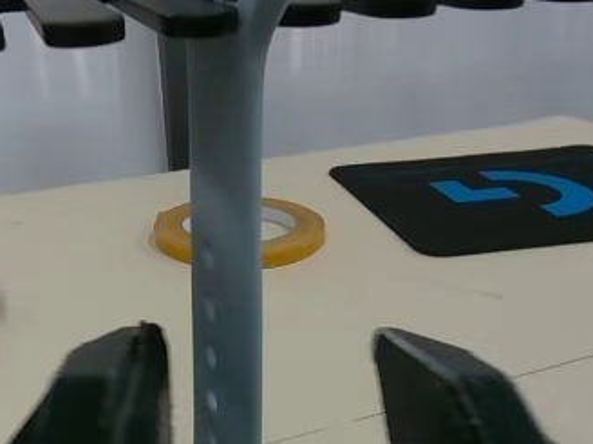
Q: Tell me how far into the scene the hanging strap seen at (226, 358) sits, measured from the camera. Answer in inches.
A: 4.1 inches.
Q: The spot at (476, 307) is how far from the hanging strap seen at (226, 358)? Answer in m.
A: 0.298 meters.
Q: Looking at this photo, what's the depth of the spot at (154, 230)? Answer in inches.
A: 19.8 inches.
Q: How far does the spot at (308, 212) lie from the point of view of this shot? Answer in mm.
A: 520 millimeters.
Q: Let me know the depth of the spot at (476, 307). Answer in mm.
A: 383 millimeters.
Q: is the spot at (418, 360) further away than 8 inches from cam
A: No.
